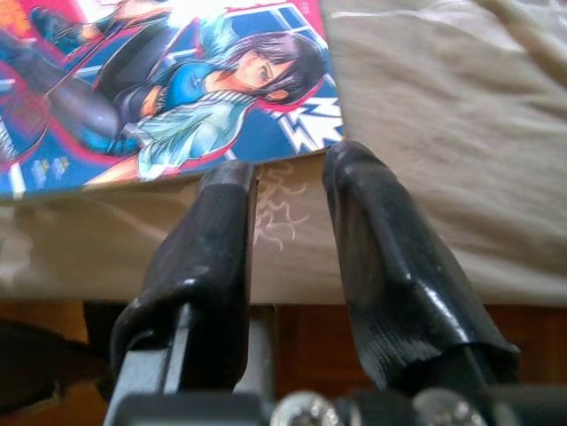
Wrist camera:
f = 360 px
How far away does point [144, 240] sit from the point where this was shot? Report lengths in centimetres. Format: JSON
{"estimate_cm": 21.1}
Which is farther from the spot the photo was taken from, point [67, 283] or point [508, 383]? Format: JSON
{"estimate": "point [67, 283]"}
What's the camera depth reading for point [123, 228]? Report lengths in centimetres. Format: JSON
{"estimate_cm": 20.9}
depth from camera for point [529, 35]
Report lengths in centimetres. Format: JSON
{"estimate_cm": 20.8}
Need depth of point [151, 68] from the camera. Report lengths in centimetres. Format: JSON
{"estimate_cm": 20.2}
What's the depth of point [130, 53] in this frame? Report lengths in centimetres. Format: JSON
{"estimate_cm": 20.5}
